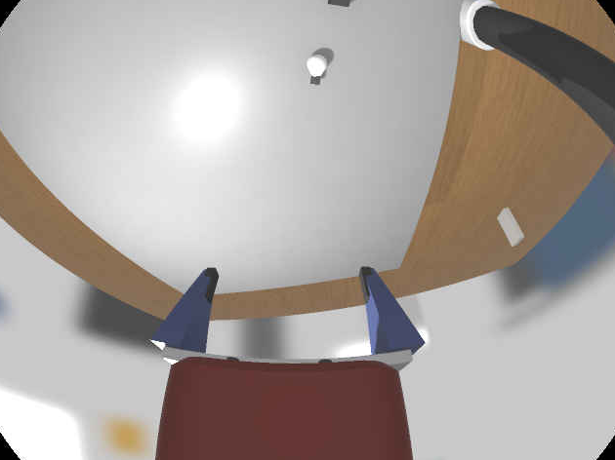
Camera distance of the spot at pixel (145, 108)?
10.6 inches
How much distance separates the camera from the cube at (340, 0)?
6.7 inches
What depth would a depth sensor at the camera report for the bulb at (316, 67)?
9.6 inches
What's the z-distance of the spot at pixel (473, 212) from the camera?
79.4 inches
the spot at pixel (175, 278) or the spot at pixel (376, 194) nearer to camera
the spot at pixel (376, 194)
